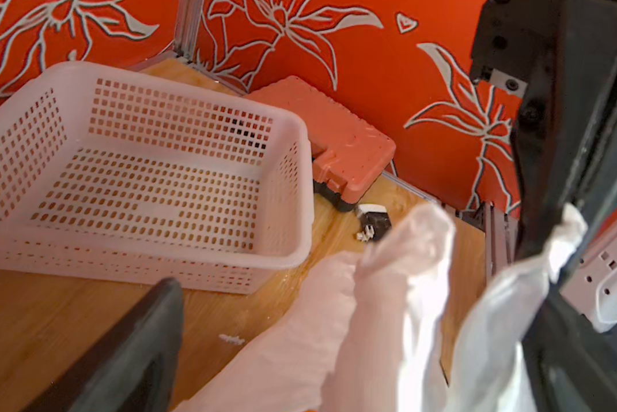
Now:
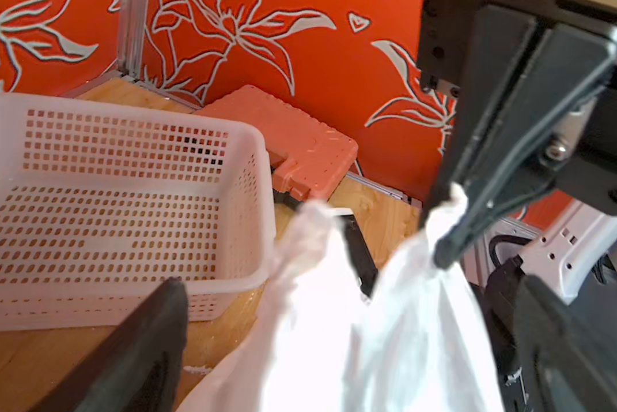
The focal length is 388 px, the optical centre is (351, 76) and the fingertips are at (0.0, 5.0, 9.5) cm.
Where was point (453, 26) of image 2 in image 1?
[521, 12]
